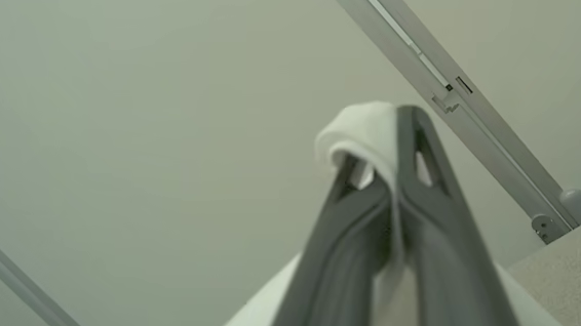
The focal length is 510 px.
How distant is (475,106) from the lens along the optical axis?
658 mm

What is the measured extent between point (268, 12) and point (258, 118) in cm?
16.8

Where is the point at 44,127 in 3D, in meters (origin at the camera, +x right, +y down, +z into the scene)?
(-0.412, -0.064, 0.931)

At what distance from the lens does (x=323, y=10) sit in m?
0.683

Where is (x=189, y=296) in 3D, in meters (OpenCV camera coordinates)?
(-0.177, 0.239, 1.010)

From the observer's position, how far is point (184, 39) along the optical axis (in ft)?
2.541

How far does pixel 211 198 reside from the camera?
0.894 metres

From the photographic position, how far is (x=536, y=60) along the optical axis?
0.607m

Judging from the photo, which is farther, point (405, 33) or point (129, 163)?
point (129, 163)

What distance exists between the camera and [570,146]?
64.1cm

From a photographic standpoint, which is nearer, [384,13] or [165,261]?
[384,13]

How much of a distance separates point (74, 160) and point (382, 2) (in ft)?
1.988

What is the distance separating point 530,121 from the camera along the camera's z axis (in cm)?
64.5

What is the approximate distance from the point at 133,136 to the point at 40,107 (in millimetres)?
170

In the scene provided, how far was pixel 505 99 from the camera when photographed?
644mm

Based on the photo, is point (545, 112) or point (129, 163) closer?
point (545, 112)

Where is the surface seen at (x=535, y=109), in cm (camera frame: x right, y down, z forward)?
(32.7, -6.8, 63.5)

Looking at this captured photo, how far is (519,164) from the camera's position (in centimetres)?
66.8

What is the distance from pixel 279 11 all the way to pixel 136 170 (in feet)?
1.278

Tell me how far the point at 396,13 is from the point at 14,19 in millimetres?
611

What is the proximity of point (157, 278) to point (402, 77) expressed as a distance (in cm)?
60.5
